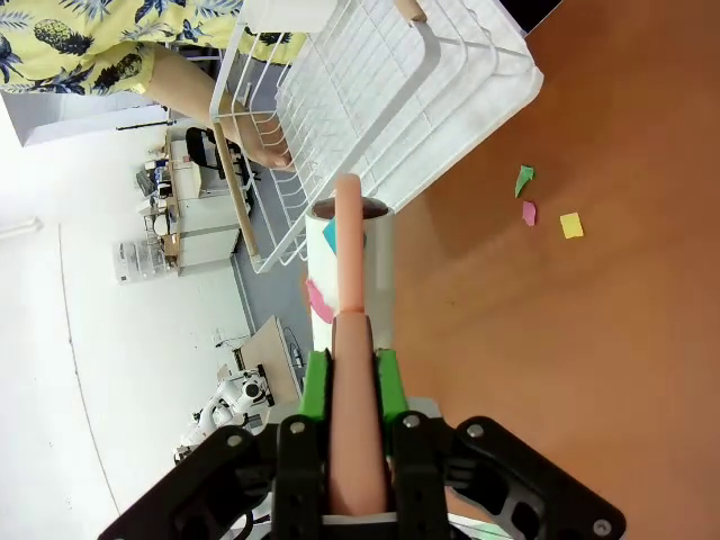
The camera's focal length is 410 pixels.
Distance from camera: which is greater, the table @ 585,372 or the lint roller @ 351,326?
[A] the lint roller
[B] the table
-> [B]
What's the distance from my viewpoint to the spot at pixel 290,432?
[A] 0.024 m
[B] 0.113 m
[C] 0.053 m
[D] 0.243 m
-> [B]
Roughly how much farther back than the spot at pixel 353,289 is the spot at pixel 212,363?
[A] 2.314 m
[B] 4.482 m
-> [B]
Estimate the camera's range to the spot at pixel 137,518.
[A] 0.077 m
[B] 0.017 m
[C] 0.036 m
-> [A]
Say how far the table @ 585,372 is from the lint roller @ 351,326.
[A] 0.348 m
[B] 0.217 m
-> [A]
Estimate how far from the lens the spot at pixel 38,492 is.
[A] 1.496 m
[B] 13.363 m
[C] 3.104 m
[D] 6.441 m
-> [C]
